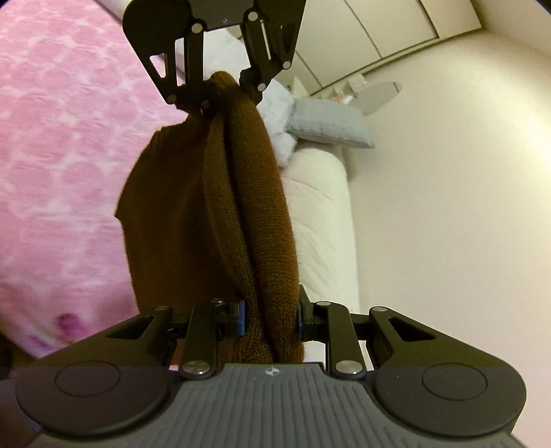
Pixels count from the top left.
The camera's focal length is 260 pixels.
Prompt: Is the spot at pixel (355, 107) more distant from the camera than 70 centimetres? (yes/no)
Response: yes

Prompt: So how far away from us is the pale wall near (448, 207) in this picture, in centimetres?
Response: about 74.4 centimetres

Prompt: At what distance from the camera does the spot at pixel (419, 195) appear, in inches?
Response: about 33.3 inches

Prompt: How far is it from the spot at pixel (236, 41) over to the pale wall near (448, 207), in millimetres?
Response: about 1155 millimetres

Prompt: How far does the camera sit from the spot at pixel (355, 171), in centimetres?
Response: about 112.6 centimetres

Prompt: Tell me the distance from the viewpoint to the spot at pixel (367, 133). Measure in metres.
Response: about 1.045 metres

